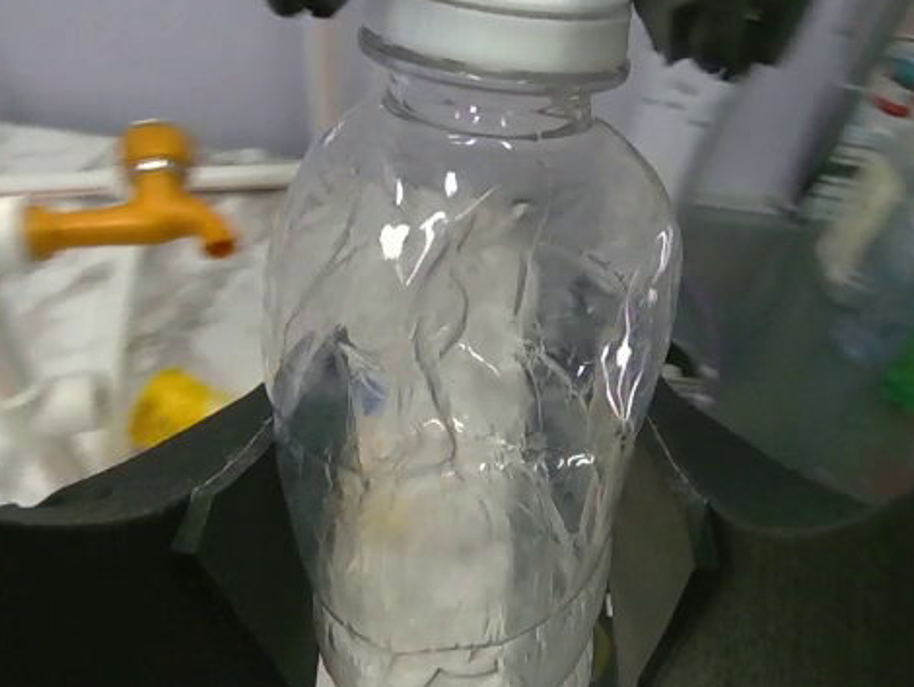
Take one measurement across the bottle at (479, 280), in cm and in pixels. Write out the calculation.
Real size ≈ 5.3 cm
Opposite edges: (268, 254), (673, 304)
Size in pixels = √((673 - 268)² + (304 - 254)²) = 408 px
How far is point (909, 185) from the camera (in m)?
0.714
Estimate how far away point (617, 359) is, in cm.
9.3
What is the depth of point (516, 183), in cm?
8.6
